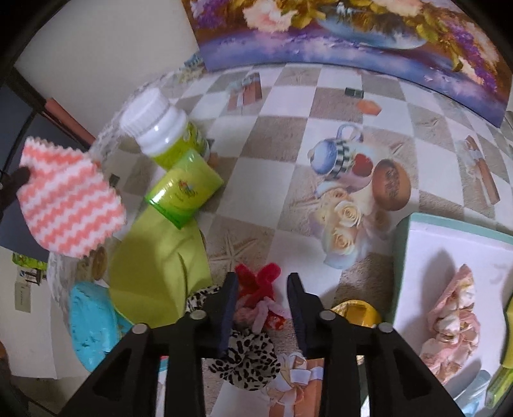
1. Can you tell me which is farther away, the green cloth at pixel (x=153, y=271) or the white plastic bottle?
green cloth
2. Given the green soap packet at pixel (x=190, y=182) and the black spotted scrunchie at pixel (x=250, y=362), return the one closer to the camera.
black spotted scrunchie
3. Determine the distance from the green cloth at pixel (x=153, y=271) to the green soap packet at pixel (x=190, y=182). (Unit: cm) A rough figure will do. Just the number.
10
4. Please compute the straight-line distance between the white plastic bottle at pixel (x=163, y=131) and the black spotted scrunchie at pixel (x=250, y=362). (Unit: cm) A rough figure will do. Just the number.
19
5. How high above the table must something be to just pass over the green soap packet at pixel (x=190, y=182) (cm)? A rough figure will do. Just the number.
4
